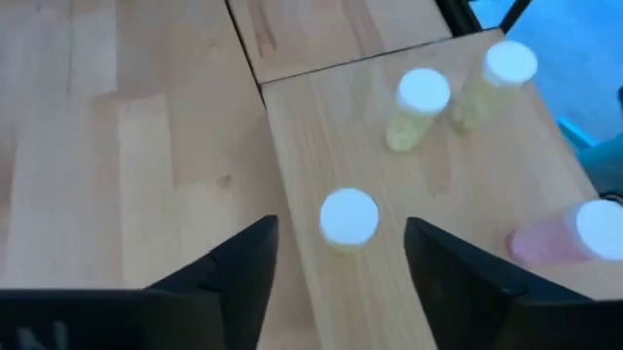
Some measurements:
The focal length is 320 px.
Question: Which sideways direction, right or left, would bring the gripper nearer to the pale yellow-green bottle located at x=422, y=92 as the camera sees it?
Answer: right

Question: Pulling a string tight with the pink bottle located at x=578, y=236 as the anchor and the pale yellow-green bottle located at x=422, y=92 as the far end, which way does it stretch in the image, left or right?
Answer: left

